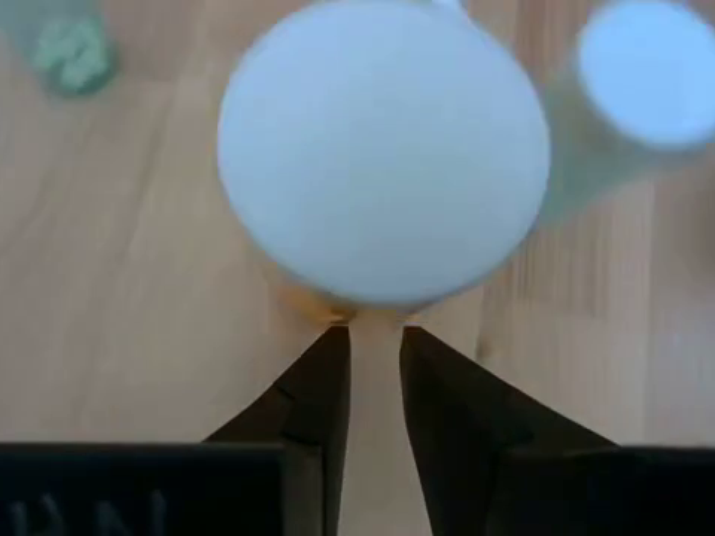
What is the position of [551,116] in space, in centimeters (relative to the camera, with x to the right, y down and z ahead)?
(3.4, -2.6, 8.6)

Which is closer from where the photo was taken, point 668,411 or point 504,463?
point 504,463

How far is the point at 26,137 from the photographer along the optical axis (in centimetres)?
12.1

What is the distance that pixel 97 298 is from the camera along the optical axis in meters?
0.115

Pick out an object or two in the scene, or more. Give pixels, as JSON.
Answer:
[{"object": "white cap", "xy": [383, 157]}]

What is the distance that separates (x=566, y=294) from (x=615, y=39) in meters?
0.072

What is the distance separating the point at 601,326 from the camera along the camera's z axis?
0.132 meters

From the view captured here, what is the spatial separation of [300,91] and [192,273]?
0.223ft

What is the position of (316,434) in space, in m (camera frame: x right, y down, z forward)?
(-0.005, 0.021, 0.062)

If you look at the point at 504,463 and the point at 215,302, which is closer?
the point at 504,463

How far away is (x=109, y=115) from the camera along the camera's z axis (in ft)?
0.413

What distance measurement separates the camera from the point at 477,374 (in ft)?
0.275

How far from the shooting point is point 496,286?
131 mm

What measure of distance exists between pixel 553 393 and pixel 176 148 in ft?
0.386

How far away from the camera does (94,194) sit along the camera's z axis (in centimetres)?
12.0

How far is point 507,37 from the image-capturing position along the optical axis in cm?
14.9

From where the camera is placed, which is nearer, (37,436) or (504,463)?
(504,463)

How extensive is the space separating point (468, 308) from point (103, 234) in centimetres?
9.6
